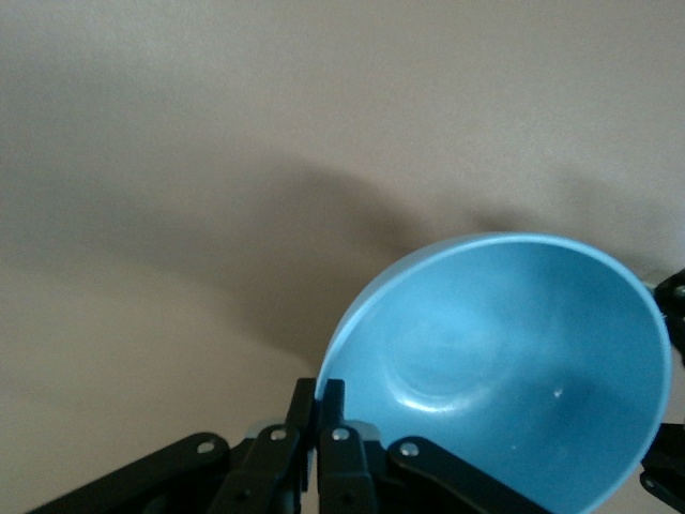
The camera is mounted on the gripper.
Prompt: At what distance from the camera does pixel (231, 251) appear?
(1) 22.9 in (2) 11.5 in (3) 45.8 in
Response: (2) 11.5 in

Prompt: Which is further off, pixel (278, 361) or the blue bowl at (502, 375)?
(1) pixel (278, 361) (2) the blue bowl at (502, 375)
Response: (1) pixel (278, 361)

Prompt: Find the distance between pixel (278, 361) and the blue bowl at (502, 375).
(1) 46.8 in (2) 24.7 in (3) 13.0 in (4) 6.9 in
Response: (4) 6.9 in

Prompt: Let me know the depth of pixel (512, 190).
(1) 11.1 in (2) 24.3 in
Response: (1) 11.1 in

